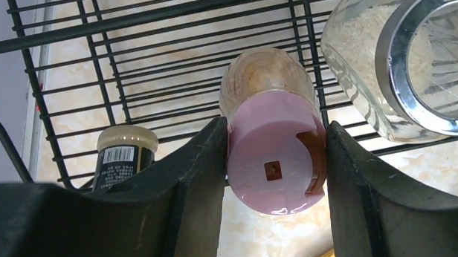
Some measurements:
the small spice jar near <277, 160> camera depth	12.7 centimeters
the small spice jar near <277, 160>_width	3.8 centimeters
